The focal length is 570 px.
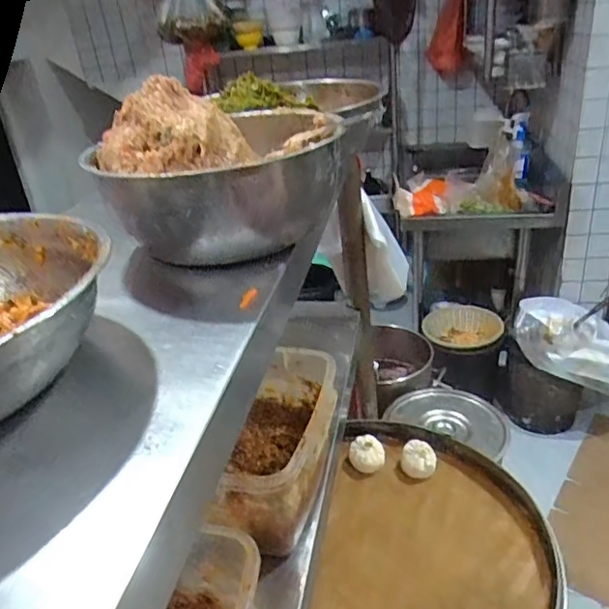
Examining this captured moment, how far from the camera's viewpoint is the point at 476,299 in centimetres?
229.5

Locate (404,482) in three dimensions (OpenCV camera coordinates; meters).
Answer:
(0.156, 0.278, 0.892)

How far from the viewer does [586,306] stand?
6.463 ft

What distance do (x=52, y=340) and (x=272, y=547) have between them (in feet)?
1.059

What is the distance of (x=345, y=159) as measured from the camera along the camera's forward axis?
2.253 feet

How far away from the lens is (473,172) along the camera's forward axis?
6.426 ft

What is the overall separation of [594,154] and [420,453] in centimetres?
108.4

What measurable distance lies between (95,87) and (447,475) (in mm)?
1528

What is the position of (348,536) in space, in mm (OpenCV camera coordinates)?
(62, 329, 809)

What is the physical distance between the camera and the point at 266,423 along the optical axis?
644 millimetres

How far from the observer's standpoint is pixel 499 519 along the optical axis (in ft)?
2.690

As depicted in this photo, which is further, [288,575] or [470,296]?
[470,296]

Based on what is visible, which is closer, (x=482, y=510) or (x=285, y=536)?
(x=285, y=536)

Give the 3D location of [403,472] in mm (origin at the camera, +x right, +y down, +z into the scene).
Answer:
(154, 261, 891)

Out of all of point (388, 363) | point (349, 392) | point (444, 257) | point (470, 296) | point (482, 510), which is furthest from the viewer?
point (470, 296)

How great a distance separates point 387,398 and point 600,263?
100.2 cm

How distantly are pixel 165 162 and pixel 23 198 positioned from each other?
66.50 inches

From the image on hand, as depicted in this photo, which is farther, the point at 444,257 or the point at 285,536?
the point at 444,257

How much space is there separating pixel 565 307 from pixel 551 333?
4.66 inches

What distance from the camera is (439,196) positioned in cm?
173.8

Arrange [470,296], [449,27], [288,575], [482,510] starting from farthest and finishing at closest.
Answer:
[470,296] > [449,27] > [482,510] > [288,575]

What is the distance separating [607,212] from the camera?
1.762 meters

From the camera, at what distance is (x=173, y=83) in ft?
1.416
